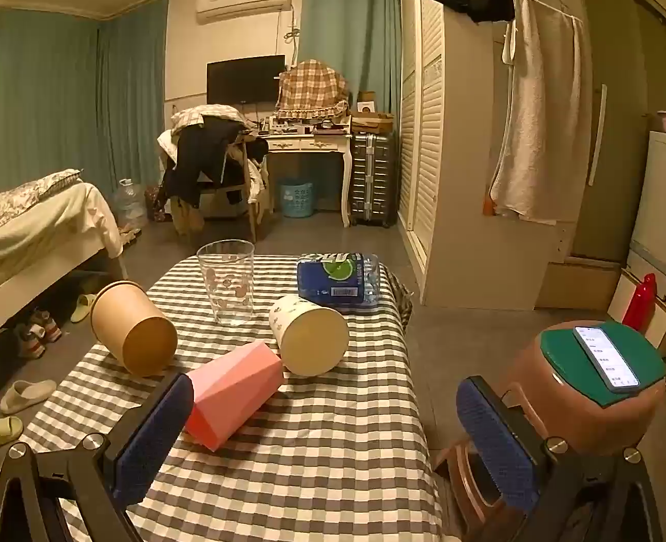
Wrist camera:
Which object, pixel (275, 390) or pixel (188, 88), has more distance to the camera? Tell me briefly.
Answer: Pixel (188, 88) is the more distant one.
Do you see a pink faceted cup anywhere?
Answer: yes
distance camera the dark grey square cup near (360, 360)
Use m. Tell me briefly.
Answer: This photo doesn't show any dark grey square cup.
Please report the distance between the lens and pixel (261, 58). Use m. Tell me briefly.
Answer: I'd estimate 2.204 metres.
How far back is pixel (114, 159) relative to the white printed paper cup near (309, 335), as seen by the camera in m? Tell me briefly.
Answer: It's 2.468 metres farther away.
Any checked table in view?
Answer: yes
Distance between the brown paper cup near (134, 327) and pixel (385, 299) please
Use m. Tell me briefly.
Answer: I'd say 0.324 metres.
